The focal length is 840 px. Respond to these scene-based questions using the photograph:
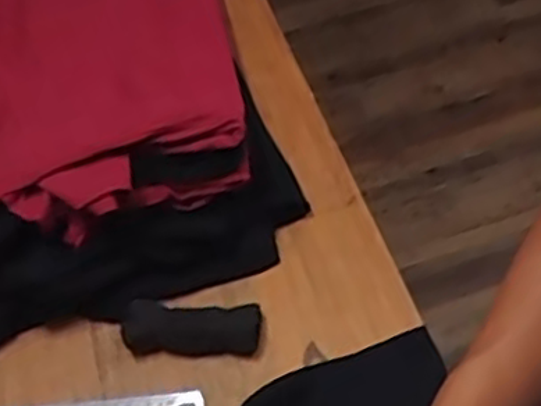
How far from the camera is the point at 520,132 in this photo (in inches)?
76.40

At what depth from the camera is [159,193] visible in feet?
2.659

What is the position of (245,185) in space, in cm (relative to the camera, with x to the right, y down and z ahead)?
(-2.3, -1.7, 83.3)

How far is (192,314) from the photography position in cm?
80.4

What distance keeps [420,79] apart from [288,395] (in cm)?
145.9

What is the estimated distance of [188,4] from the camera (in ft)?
3.416

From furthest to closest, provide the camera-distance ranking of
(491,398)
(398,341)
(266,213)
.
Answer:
(266,213)
(398,341)
(491,398)

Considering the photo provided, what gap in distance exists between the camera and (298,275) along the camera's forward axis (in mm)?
837

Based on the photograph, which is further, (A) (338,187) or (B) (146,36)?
(B) (146,36)

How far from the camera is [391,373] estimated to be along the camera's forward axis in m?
0.734

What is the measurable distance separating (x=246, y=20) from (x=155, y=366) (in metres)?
0.472

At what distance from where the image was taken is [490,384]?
0.414m

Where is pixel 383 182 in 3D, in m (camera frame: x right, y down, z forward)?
(0.255, -0.046, 1.887)

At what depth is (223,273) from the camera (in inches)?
33.49

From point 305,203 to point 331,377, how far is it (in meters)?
0.211

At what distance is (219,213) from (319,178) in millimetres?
139

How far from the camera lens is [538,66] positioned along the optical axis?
6.744 feet

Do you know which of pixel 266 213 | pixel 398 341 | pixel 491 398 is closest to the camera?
pixel 491 398

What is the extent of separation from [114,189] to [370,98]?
1.331 meters

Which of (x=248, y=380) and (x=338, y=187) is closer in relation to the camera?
(x=248, y=380)

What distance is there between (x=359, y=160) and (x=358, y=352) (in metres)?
1.174

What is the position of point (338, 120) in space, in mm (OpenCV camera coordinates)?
(163, -195, 1991)
